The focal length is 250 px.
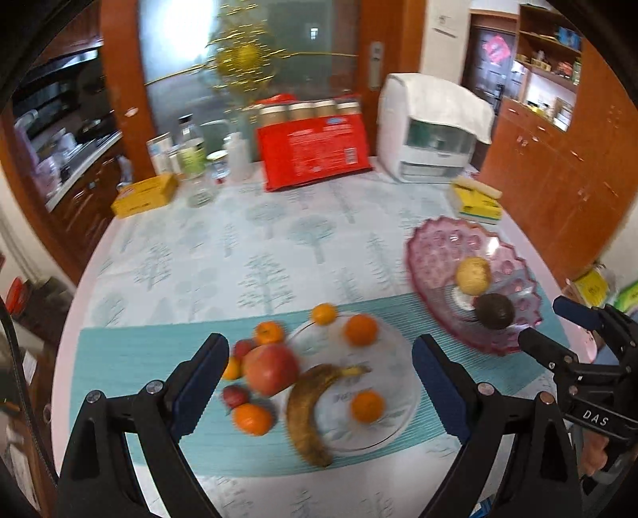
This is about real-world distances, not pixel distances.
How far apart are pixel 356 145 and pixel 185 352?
1.904ft

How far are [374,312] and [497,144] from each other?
223.5cm

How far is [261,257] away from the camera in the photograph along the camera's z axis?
0.43m

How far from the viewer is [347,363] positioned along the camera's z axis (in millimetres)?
311

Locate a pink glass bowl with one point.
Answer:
[433, 255]

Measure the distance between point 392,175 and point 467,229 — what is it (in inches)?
11.70

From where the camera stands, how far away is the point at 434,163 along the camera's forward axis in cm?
53.8

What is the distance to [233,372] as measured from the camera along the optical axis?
0.28 m

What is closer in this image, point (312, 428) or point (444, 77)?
point (312, 428)

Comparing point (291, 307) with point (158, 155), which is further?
point (158, 155)

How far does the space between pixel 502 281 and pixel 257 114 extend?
0.61 meters

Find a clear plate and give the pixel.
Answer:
(395, 414)

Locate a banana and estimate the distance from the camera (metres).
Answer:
(307,411), 0.245 metres

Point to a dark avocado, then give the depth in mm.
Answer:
[495, 311], 296 mm

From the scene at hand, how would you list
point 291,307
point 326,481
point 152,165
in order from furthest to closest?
point 152,165 → point 291,307 → point 326,481

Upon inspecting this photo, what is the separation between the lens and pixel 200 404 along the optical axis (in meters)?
0.08

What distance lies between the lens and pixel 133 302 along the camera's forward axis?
353 millimetres

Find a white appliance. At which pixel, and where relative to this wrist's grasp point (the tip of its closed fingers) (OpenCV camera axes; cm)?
[431,132], offset (28.4, -38.0, 36.5)

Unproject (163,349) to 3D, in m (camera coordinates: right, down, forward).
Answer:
(-0.235, 0.121, 0.306)

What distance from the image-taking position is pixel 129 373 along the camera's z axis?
273 mm

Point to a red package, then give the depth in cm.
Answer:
[315,154], 52.2 cm

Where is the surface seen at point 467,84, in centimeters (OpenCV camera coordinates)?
(189.1, -234.0, 197.6)

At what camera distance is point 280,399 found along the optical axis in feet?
0.91
